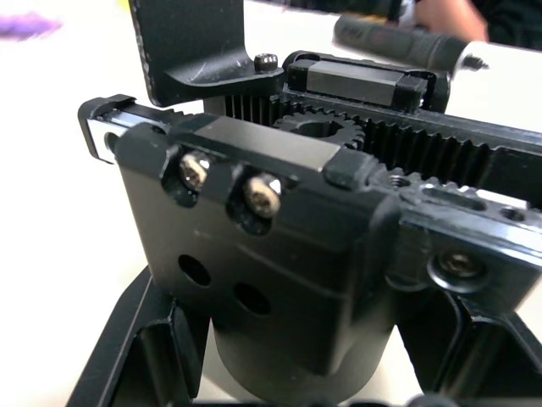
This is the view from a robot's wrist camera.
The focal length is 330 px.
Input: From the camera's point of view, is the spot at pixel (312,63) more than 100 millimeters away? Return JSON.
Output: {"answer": false}
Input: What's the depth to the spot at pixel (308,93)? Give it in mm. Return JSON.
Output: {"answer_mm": 79}
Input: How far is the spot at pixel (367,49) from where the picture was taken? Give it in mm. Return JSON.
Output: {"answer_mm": 397}
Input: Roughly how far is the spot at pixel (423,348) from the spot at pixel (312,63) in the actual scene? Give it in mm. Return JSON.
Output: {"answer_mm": 69}
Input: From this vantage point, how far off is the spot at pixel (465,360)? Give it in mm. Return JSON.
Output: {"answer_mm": 61}
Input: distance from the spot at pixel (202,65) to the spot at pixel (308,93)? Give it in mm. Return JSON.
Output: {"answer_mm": 25}
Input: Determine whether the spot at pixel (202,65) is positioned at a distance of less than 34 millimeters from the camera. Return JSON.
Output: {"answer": false}
